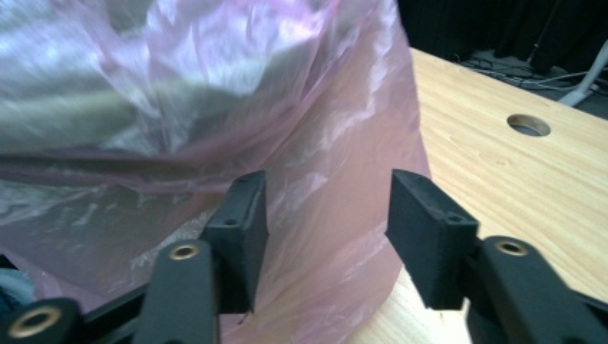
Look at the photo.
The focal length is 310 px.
Estimate depth: the surface at (481, 115). Report lengths in meters.
0.414

Estimate depth: the surface at (532, 19). Report lengths in meters.
1.771

Estimate depth: the surface at (22, 217). Report lengths in meters.
0.090

Estimate depth: the surface at (584, 55). Report lengths in meters.
1.687

Estimate depth: the surface at (450, 244). Report lengths in meters.
0.070

Estimate depth: the surface at (456, 169). Report lengths in meters.
0.338

Estimate depth: the surface at (511, 207). Report lengths in meters.
0.300

The surface at (584, 55) is how far from the surface at (22, 217)? Report lengths in meters.
2.359

